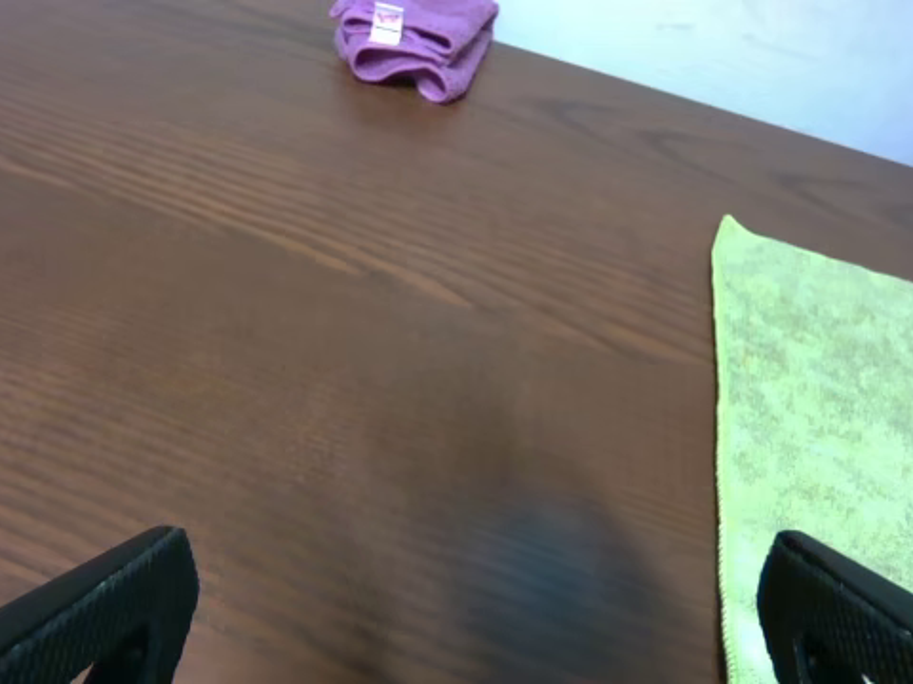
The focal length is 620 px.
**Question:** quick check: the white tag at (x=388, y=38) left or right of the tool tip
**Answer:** The answer is left.

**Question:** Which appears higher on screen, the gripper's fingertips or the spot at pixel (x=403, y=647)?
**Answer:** In the image, the gripper's fingertips appear higher than the spot at pixel (x=403, y=647).

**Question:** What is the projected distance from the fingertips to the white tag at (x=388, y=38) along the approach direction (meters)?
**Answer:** Close to 0.406 m.

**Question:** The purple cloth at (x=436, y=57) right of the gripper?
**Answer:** no

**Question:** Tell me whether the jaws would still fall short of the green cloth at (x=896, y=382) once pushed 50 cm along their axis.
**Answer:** no

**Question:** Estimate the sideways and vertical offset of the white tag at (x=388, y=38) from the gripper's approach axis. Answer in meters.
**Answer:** The in-plane displacement from the gripper axis to the white tag at (x=388, y=38) amounts to 0.058 m to the left and 0.074 m up.

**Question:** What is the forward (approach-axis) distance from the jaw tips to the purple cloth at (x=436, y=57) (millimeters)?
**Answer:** It's 405 mm.

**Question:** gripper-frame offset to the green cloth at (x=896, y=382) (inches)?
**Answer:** In the end effector's own frame, reaching the green cloth at (x=896, y=382) takes a move of 9.5 in to the right, 4.0 in down and 9.1 in forward.

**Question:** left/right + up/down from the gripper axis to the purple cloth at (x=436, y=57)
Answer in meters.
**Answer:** It's 0.025 m to the left and 0.062 m up in the gripper's frame.

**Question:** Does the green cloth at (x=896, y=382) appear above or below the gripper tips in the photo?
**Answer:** In the photo, the green cloth at (x=896, y=382) is above the gripper tips.

